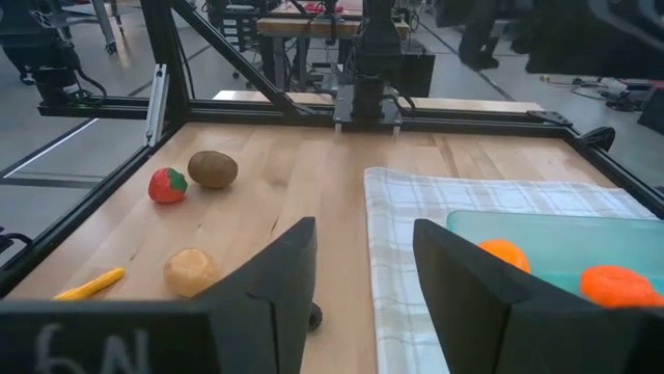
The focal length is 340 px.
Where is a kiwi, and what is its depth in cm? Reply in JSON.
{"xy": [213, 166], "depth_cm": 43.8}
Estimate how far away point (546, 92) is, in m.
3.409
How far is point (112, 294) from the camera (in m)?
0.315
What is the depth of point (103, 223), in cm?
39.6
